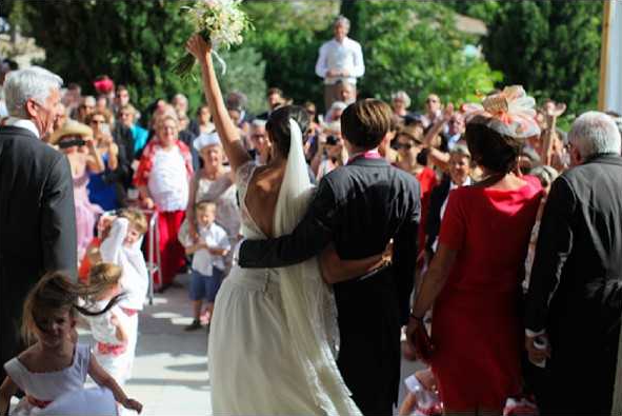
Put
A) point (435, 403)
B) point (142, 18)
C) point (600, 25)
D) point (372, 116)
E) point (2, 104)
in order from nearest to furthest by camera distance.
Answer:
point (372, 116), point (435, 403), point (2, 104), point (142, 18), point (600, 25)

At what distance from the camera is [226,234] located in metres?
8.13

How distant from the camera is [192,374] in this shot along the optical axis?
6.67 m

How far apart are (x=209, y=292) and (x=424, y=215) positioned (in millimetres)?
1966

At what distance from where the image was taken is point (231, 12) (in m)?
4.23

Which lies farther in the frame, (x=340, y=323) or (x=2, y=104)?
(x=2, y=104)

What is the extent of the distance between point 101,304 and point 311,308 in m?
1.97

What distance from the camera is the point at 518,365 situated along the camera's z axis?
432cm

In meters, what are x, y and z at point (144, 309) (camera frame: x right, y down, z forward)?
(-1.53, 0.93, 8.55)

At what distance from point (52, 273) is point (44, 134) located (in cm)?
90

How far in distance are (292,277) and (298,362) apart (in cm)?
39

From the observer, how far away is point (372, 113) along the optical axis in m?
4.05

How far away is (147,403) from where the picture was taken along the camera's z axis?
600cm

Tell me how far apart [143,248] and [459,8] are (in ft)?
69.6

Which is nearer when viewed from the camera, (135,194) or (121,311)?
(121,311)

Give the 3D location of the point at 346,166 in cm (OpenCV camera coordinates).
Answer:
(16, -18, 404)

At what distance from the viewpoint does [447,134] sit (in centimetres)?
1095

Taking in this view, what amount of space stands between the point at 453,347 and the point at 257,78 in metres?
17.8

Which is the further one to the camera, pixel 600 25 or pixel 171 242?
pixel 600 25

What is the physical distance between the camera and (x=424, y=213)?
24.2 ft

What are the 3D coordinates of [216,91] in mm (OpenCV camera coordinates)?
(-436, -538, 4265)

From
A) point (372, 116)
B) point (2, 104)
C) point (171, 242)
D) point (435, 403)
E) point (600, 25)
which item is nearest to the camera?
point (372, 116)

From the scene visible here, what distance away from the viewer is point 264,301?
4.17m
